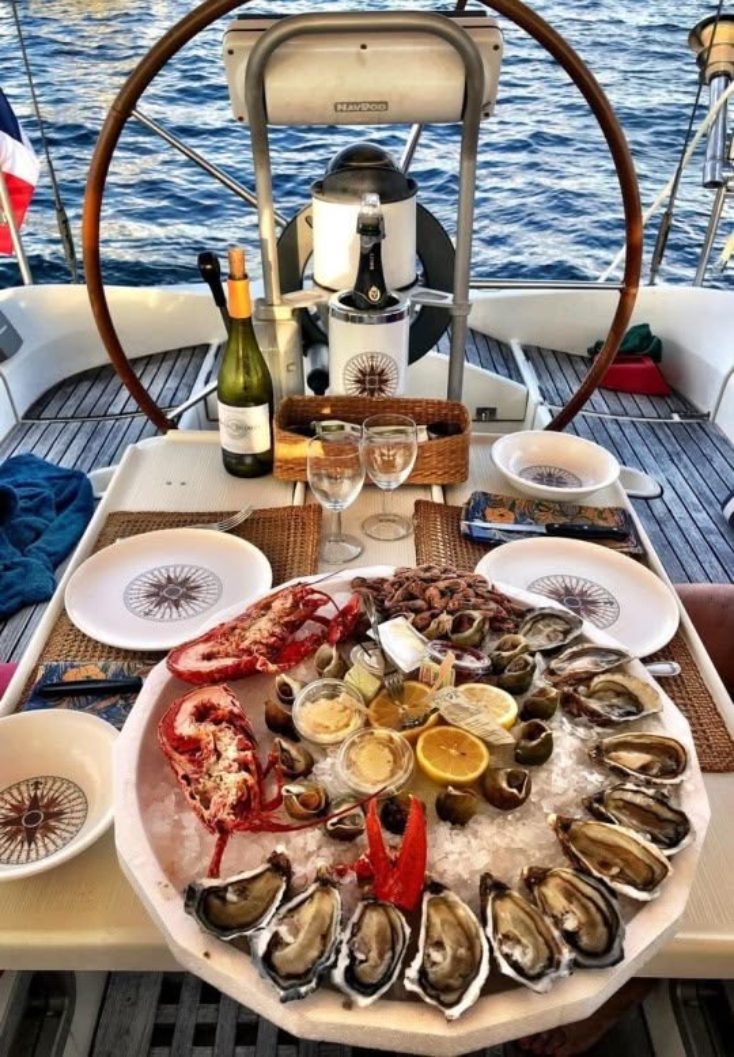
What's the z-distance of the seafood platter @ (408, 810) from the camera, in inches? Roughly 40.2 in.
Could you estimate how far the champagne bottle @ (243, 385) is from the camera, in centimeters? Roughly 155.9 cm.
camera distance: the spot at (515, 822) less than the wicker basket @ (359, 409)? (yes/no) Yes.
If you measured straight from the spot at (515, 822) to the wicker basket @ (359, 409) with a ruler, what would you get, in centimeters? Roughly 65.9 cm.
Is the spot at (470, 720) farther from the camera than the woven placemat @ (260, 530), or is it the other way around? The woven placemat @ (260, 530).
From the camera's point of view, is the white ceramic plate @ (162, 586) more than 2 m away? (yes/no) No.
